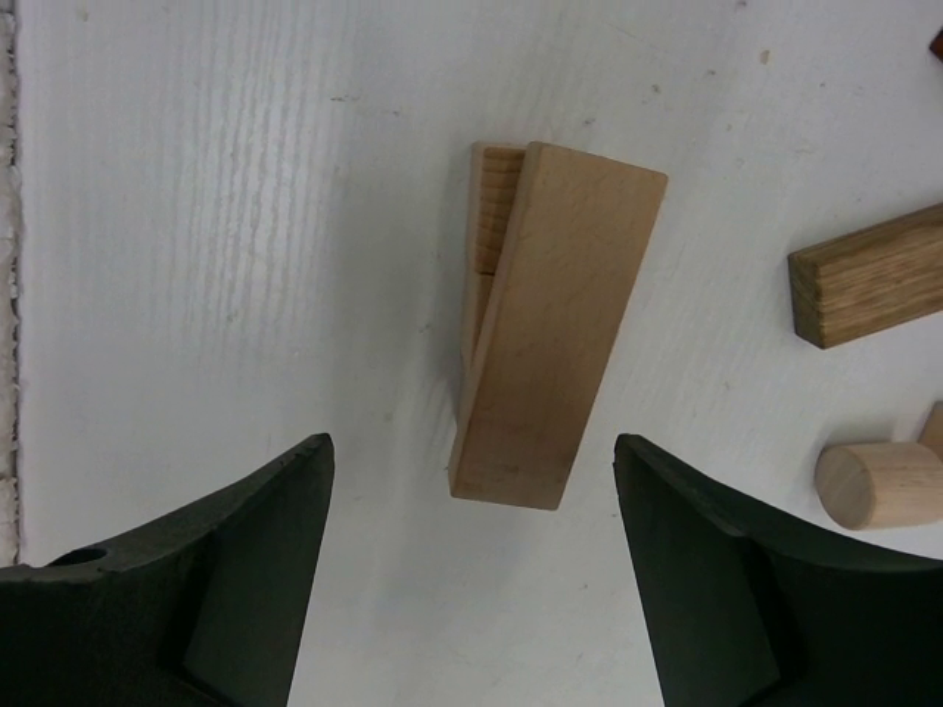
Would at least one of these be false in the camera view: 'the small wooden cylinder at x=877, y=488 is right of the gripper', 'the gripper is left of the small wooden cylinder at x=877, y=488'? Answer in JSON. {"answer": "no"}
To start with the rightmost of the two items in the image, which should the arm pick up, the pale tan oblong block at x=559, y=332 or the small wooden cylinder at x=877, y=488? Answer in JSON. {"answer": "the small wooden cylinder"}
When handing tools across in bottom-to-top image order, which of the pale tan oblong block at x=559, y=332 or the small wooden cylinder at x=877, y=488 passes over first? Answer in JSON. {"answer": "the small wooden cylinder"}
